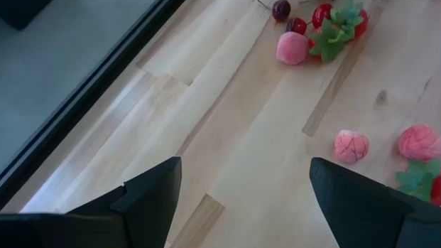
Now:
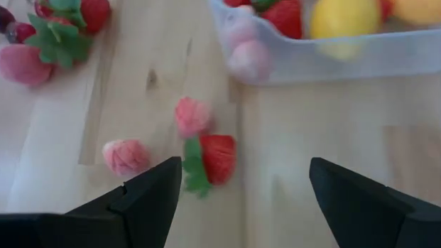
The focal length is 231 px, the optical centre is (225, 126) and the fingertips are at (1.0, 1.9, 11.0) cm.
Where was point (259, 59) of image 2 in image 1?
out of view
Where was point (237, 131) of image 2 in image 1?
out of view
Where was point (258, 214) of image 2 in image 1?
out of view
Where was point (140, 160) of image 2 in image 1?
[365, 154]
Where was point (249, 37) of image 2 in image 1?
out of view
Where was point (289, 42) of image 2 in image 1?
out of view
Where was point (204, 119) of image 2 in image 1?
[439, 150]
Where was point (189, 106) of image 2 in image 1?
[429, 135]
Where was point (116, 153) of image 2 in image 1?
[353, 140]
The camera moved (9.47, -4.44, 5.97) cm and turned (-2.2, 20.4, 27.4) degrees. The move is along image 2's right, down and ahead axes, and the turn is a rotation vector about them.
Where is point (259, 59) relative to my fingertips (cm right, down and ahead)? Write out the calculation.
Match in image 1: out of view, so can't triangulate
Depth by eye: about 16.0 cm
Right of the camera = (x - centre x) * depth / focal length = (259 - 225) * 16.0 / 231 = 2.4 cm
Down from the camera = (y - centre y) * depth / focal length = (59 - 126) * 16.0 / 231 = -4.6 cm
Offset = (right, down, depth) - fingertips = (2.4, -4.6, 16.0) - (1.0, 1.9, 11.0) = (1.4, -6.5, 5.0) cm
Would closing now pinch that exact spot? no
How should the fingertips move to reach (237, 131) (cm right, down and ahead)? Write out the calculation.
Match in image 1: out of view, so can't triangulate
Depth by eye: about 16.8 cm
Right of the camera = (x - centre x) * depth / focal length = (237 - 225) * 16.8 / 231 = 0.9 cm
Down from the camera = (y - centre y) * depth / focal length = (131 - 126) * 16.8 / 231 = 0.4 cm
Offset = (right, down, depth) - fingertips = (0.9, 0.4, 16.8) - (1.0, 1.9, 11.0) = (-0.1, -1.5, 5.8) cm
Would closing now pinch that exact spot? no
